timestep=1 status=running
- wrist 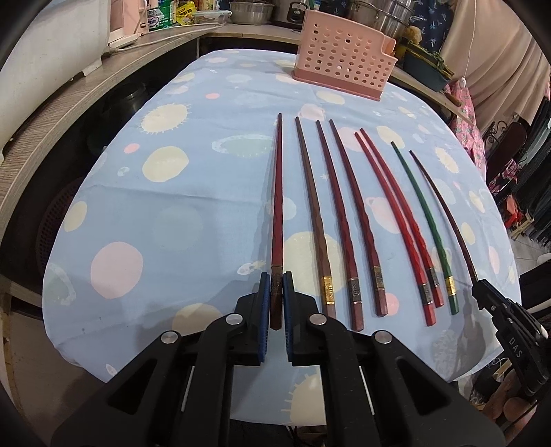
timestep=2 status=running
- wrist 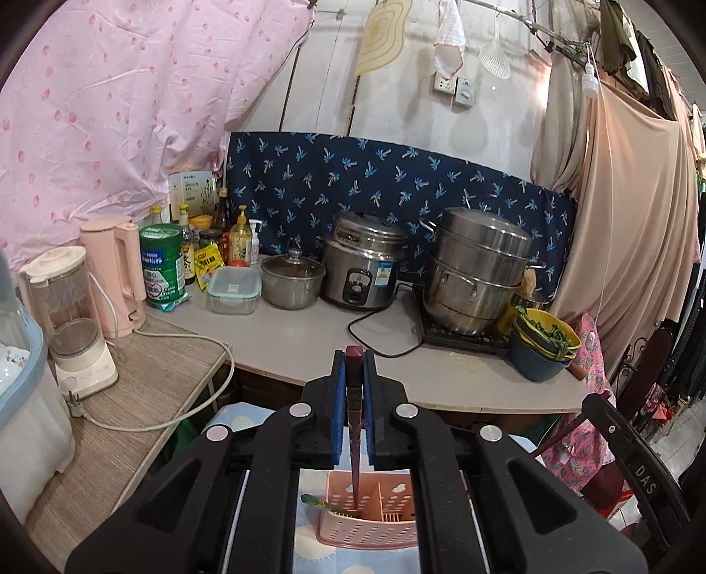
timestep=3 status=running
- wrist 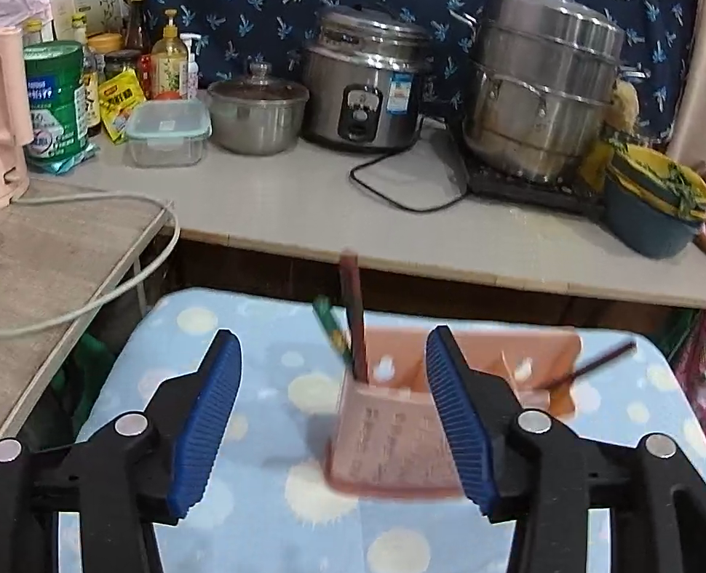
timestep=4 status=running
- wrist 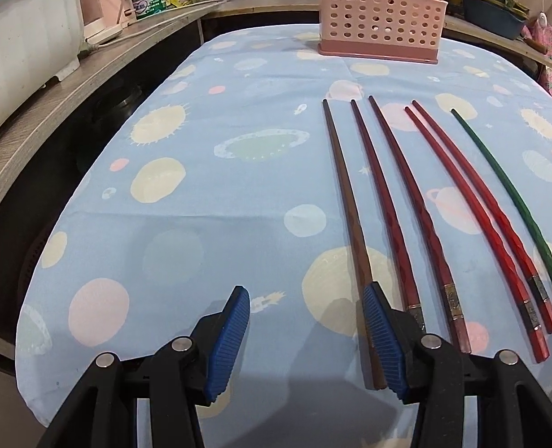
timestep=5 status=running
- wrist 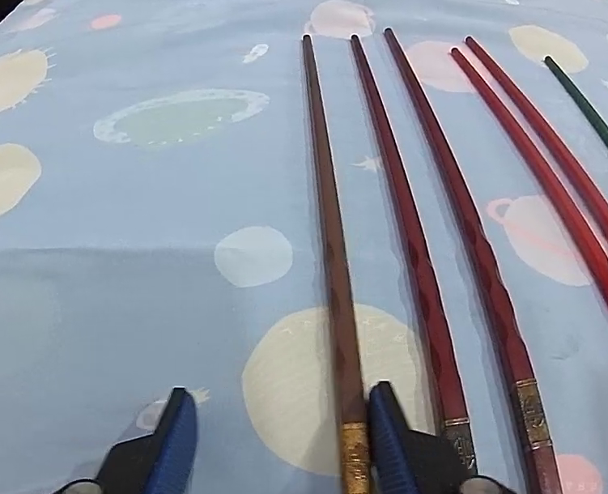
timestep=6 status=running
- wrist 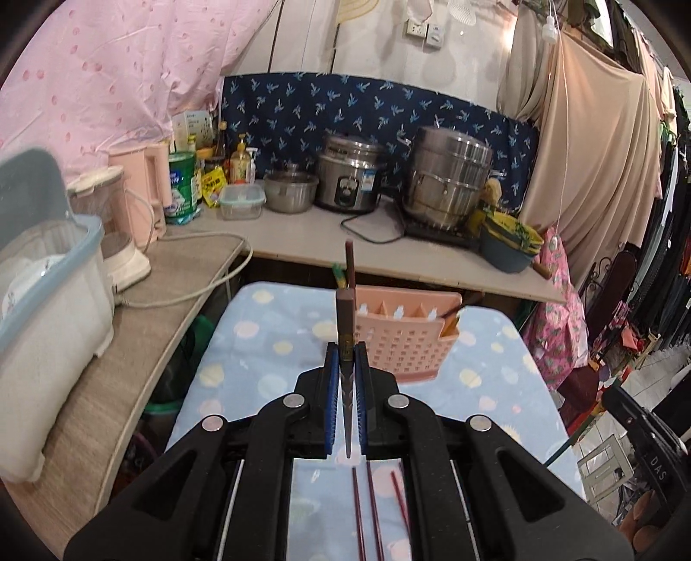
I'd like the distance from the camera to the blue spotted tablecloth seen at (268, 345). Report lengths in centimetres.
~44.2 cm
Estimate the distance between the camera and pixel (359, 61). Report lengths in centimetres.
~87.6 cm
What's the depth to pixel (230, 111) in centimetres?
~92.4 cm
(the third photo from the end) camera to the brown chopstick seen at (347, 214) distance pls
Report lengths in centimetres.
~16.1 cm
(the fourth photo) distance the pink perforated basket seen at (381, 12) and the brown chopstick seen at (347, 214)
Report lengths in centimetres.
~30.8 cm
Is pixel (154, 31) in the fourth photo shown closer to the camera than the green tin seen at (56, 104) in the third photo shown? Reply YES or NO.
YES
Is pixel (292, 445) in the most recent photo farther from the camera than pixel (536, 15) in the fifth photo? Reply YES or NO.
NO
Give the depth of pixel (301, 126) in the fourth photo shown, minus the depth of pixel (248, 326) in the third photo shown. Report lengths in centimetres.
-27.6 cm
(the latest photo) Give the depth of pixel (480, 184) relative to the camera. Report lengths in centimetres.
~74.1 cm
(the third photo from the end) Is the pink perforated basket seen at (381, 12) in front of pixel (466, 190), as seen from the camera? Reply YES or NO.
NO
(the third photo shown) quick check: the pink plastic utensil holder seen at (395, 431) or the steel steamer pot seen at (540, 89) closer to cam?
the pink plastic utensil holder
